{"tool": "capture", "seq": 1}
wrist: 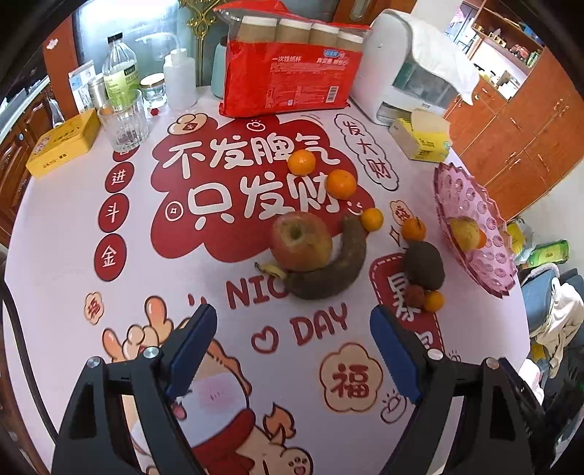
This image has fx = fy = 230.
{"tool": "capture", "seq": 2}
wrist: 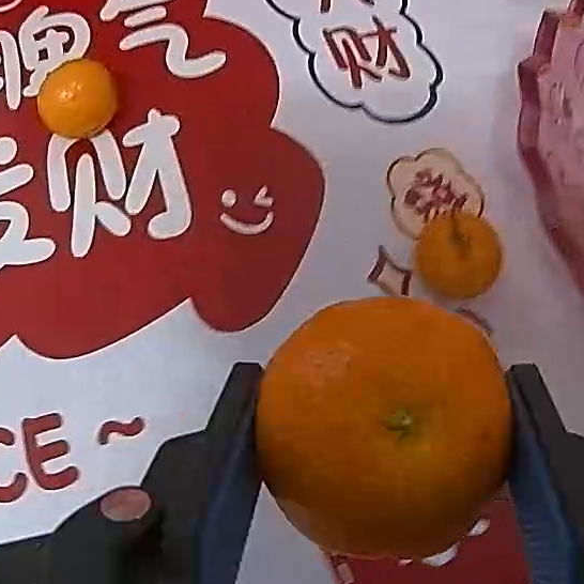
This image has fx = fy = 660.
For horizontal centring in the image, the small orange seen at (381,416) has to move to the left.
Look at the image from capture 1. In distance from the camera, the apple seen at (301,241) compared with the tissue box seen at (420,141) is closer.
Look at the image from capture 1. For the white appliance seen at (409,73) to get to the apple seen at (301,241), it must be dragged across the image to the left.
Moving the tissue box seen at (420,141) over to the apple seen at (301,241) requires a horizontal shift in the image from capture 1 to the left.
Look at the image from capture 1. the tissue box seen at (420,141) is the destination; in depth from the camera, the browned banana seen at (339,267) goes farther
